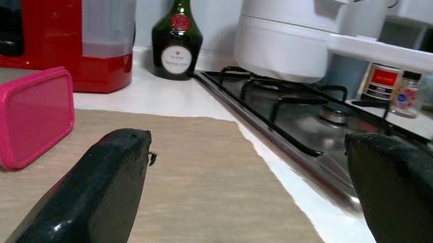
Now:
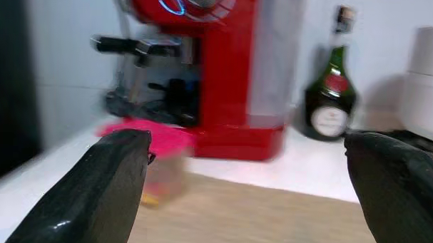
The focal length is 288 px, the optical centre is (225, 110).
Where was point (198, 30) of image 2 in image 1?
out of view
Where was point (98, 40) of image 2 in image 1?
out of view
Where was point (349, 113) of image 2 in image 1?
[195, 55]
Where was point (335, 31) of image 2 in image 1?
out of view
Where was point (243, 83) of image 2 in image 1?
[74, 5]
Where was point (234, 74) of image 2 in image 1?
out of view
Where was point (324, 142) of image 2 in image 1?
[174, 80]
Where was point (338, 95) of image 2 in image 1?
[183, 33]
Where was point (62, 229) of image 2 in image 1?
on the gripper
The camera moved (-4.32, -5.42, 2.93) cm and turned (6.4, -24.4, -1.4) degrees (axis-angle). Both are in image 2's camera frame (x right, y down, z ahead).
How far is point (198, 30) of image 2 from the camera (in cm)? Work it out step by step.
Same point in image 1: out of view, so can't triangulate
Depth by eye: about 38.8 cm
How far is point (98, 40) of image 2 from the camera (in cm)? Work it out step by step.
Same point in image 1: out of view, so can't triangulate
Depth by eye: about 46.8 cm
